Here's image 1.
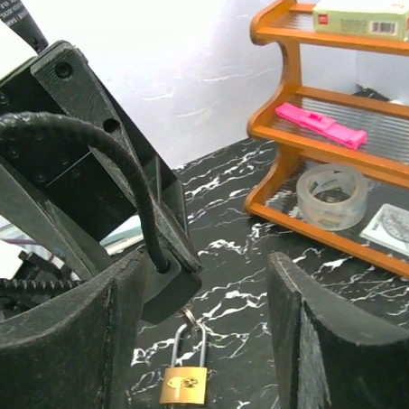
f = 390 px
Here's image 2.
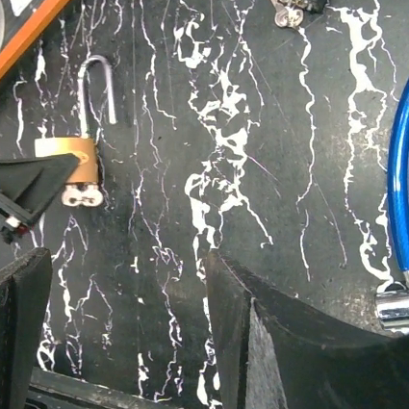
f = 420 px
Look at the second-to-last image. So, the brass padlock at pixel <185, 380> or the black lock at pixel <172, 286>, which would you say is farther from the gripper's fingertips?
The brass padlock.

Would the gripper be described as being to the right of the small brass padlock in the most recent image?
Yes.

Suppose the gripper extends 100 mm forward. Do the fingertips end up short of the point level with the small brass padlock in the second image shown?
Yes.

